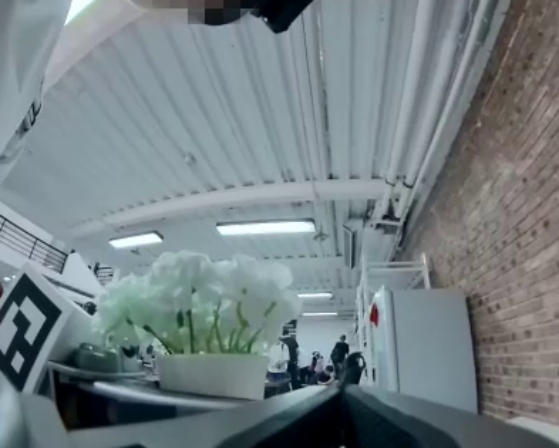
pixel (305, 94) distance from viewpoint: 161.2 centimeters
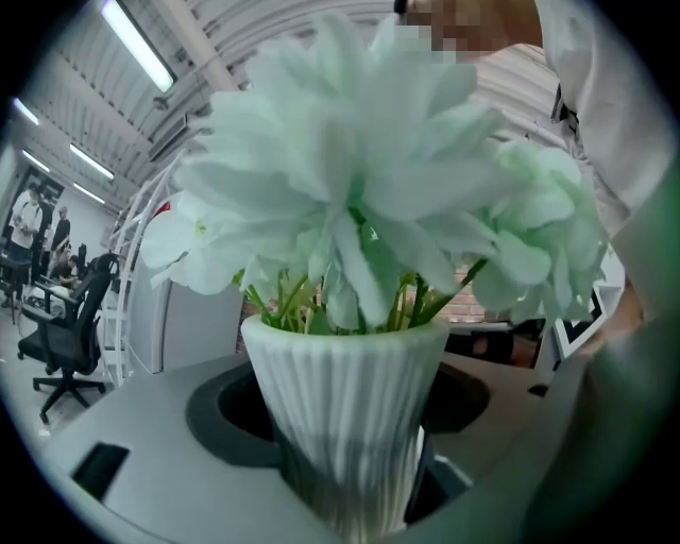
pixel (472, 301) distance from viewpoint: 76.5 centimeters
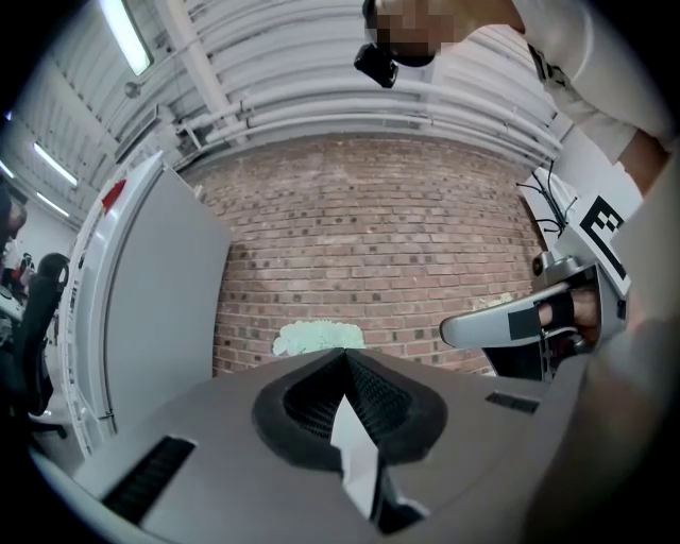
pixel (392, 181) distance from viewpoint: 91.7 centimeters
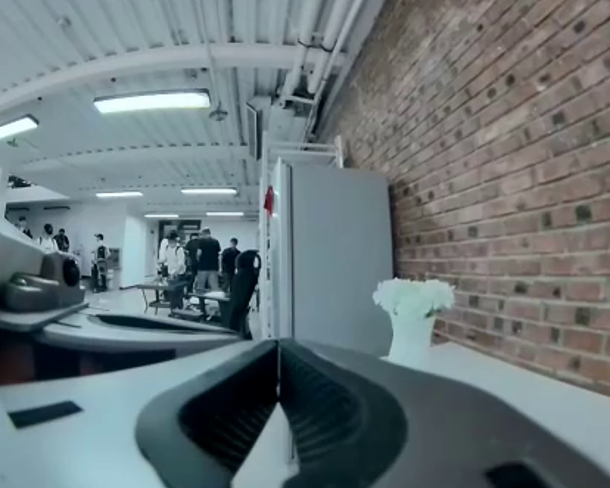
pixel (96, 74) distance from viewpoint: 117.9 centimeters
